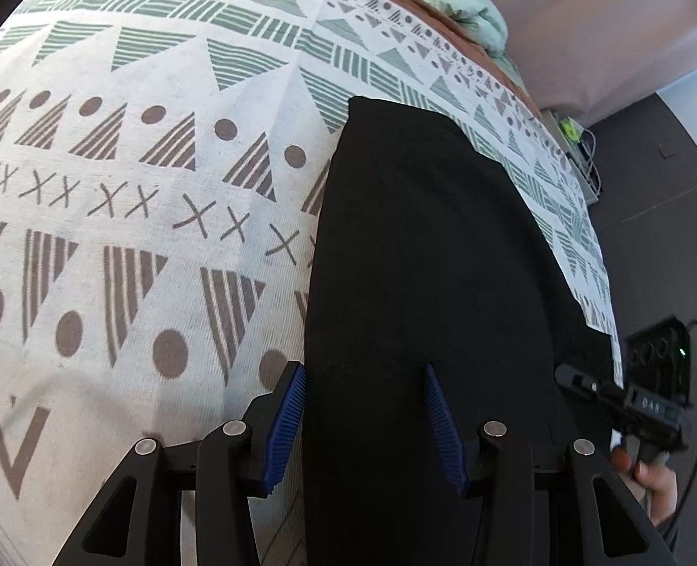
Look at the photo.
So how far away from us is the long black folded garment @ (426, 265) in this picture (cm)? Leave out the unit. 17.1
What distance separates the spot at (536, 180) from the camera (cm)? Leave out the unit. 41.9
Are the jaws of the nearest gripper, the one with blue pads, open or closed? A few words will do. Open, with a clear gap
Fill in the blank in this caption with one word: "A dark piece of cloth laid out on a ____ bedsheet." patterned
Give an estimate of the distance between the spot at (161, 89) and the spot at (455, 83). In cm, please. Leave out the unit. 41.6
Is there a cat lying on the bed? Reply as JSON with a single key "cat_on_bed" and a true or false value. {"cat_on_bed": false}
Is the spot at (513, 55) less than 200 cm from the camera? yep
